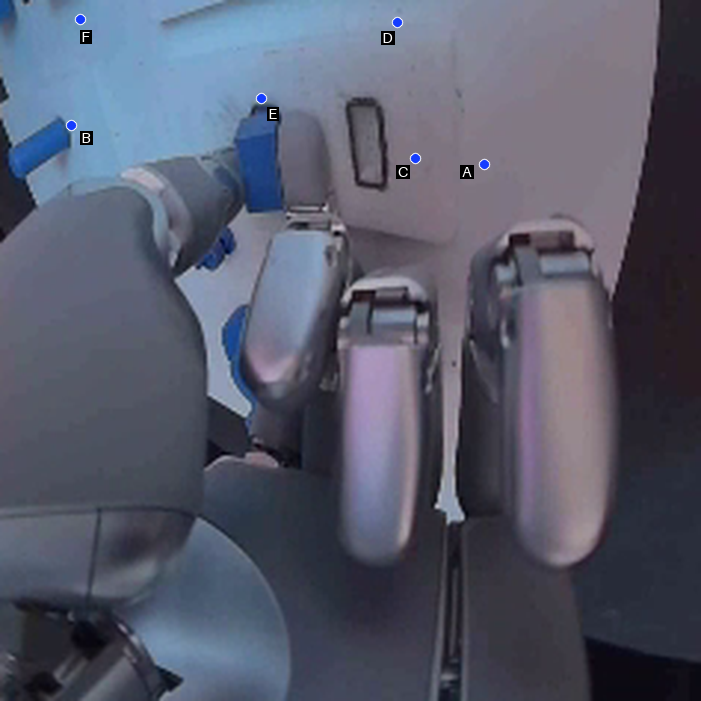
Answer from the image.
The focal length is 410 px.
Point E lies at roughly 12 cm from the camera.
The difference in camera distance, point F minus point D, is 3 cm.
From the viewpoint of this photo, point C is 11 cm away.
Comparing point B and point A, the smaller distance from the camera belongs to point A.
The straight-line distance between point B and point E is 12 cm.
